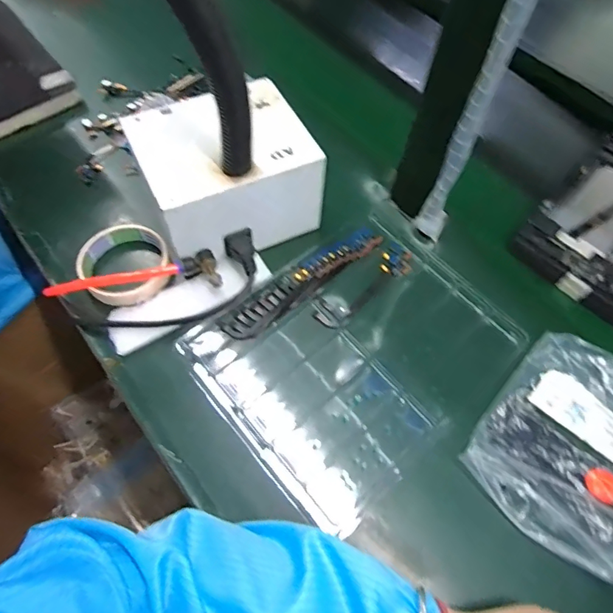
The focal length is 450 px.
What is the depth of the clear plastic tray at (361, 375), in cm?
43.8
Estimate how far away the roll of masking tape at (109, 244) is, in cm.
45.8
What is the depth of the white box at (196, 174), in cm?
46.0
